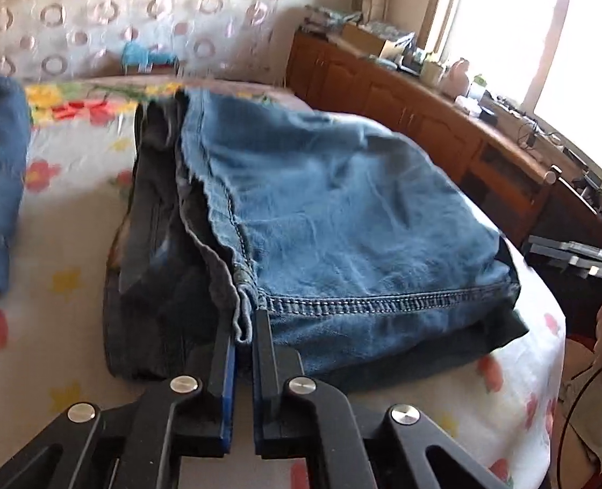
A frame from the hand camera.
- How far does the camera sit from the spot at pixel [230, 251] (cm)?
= 12.6
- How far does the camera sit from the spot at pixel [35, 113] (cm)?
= 75.7
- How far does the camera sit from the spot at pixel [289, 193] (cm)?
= 21.4
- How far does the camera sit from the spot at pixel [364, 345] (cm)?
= 15.6
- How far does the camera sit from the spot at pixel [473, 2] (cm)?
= 139.7
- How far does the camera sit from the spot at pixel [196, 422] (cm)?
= 6.4
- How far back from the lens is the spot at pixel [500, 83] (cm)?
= 146.7
